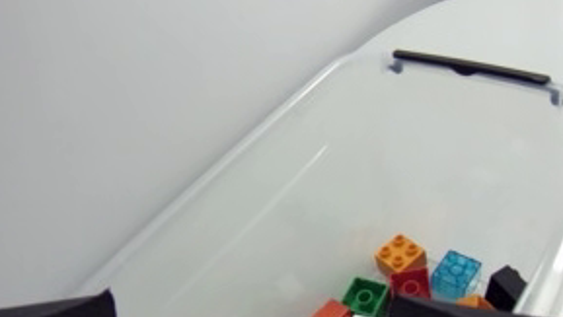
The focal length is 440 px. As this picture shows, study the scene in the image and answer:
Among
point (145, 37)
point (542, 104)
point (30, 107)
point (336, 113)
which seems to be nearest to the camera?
point (542, 104)

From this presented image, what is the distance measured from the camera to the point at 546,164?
0.777 feet

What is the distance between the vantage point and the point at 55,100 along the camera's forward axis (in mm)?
406

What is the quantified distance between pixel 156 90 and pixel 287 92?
8.20 inches

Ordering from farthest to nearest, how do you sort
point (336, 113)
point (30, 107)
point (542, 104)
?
point (30, 107) > point (336, 113) > point (542, 104)

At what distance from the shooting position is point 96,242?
0.472 meters

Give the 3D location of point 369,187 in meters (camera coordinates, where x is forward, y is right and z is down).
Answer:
(0.339, 0.068, 0.022)

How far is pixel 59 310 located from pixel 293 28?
1.912 ft

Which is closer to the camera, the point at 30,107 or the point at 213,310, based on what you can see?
the point at 213,310

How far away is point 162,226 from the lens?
0.226m

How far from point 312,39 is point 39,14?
0.392 metres

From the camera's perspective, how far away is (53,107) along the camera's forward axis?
0.406 meters

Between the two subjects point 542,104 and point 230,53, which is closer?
point 542,104

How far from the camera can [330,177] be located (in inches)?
12.01

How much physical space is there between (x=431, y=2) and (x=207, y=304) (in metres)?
0.826

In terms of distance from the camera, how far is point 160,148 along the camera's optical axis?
509mm

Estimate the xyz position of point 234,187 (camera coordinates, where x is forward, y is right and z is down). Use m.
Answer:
(0.254, -0.027, 0.017)

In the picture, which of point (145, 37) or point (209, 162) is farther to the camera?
point (209, 162)

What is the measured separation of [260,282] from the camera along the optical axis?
0.910 ft

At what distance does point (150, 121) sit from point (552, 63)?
0.528m

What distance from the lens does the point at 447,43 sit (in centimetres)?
62.8

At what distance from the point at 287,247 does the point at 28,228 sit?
0.973 ft

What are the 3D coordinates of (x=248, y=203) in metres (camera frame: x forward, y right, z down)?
(0.261, -0.020, 0.027)
